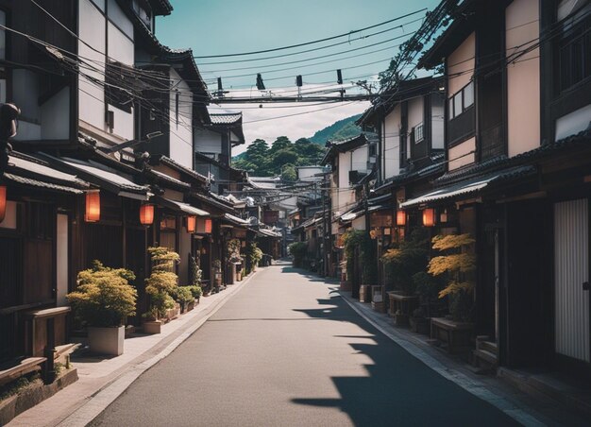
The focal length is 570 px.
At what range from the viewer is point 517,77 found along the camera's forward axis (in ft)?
46.3

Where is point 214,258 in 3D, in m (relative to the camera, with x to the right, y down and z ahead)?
(-4.99, 2.77, 35.22)

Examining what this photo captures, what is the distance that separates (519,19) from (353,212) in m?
21.0

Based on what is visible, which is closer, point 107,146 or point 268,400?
point 268,400

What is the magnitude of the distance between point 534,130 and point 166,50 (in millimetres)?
16280

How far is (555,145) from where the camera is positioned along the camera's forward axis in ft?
26.9

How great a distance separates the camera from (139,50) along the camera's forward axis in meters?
23.0

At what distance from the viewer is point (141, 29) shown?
21.0 metres

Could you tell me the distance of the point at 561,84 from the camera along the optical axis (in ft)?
39.0

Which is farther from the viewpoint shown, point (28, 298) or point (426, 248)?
point (426, 248)

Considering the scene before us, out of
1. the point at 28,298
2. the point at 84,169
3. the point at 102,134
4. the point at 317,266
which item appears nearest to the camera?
the point at 28,298

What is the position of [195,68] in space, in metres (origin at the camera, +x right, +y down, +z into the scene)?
(-4.73, -6.88, 27.02)

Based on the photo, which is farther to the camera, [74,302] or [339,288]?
[339,288]

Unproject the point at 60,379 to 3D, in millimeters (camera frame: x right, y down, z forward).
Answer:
(-4221, 2981, 10242)

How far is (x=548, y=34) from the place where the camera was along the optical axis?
1203cm

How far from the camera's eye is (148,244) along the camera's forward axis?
63.2ft

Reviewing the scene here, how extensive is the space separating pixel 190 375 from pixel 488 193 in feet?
23.5

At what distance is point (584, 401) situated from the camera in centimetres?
859

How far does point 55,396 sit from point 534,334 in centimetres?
916

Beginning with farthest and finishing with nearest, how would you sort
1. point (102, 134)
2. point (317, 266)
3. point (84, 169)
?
1. point (317, 266)
2. point (102, 134)
3. point (84, 169)

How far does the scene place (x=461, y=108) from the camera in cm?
1823

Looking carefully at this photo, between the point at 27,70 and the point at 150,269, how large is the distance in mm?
7874

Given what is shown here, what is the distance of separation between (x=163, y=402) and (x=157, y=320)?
28.2 feet
